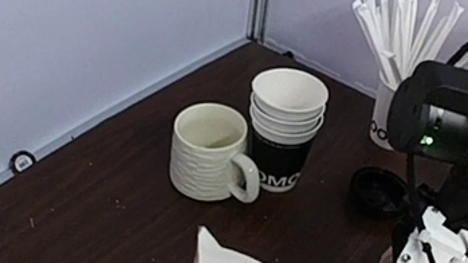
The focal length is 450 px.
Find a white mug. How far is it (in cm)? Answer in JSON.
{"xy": [213, 169], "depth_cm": 53.0}
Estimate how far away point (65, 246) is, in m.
0.487
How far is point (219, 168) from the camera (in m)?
0.531
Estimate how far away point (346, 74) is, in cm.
86.9
